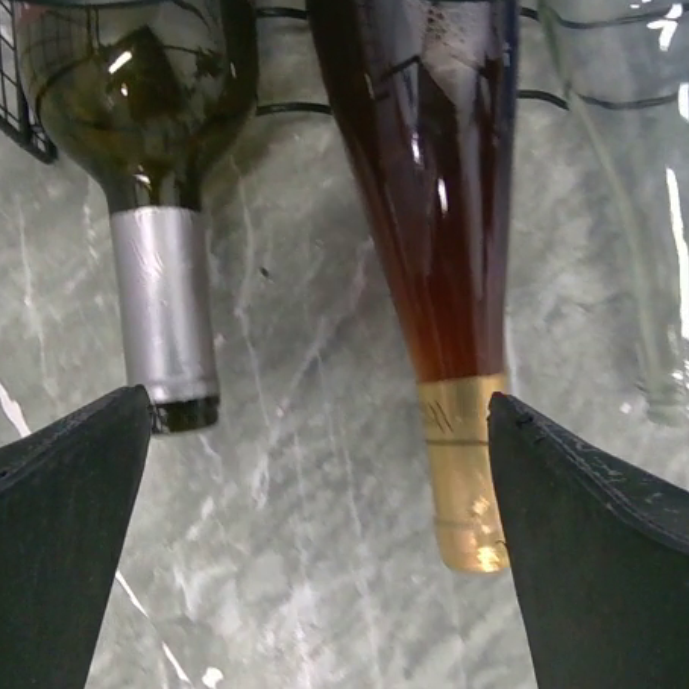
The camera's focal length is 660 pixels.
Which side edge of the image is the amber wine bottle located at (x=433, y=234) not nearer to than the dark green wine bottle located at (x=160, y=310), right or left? left
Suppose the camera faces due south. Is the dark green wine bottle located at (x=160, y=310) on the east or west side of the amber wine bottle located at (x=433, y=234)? east
